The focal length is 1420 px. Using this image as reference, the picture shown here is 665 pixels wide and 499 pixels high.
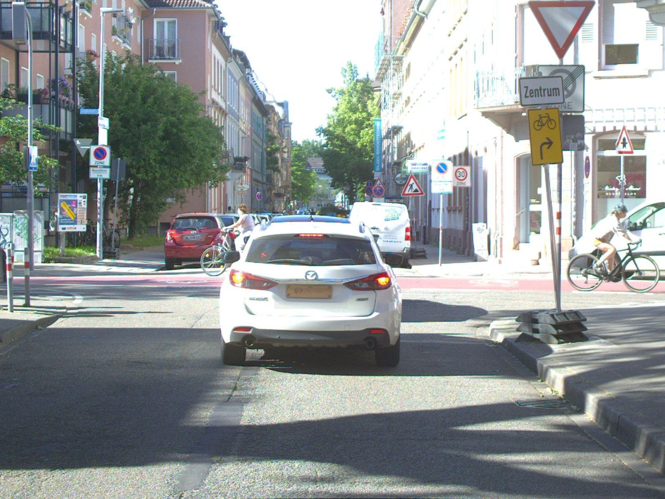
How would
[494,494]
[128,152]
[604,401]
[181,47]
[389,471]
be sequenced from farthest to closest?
[181,47] → [128,152] → [604,401] → [389,471] → [494,494]

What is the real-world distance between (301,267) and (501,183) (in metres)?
29.8

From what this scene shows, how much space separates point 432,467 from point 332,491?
3.15 feet

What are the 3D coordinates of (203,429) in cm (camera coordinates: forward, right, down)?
(1037, -94, 130)

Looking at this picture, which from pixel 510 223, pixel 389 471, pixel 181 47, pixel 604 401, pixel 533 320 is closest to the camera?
pixel 389 471

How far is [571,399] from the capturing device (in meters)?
12.5

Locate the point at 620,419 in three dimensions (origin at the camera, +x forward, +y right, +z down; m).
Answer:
(10.48, 2.12, 1.25)

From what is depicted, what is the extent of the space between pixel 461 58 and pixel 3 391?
1787 inches

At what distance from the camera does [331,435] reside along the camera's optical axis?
10.2 meters

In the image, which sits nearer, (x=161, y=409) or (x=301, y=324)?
(x=161, y=409)

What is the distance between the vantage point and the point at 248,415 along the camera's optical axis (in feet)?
36.5

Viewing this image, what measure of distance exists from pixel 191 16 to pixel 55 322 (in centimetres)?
5972

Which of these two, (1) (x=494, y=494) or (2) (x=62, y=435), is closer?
(1) (x=494, y=494)

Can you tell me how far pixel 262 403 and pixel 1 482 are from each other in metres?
3.57

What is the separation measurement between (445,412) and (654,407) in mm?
1735

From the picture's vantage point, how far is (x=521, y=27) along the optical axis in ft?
127

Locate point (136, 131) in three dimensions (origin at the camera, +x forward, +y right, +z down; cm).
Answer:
(5067, -697, -418)

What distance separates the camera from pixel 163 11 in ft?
253

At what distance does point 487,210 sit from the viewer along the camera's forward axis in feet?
155

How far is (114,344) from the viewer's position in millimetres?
16769

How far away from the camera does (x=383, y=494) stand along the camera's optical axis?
802 centimetres

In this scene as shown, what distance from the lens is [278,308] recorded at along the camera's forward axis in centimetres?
1367

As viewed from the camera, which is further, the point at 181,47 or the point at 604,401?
the point at 181,47
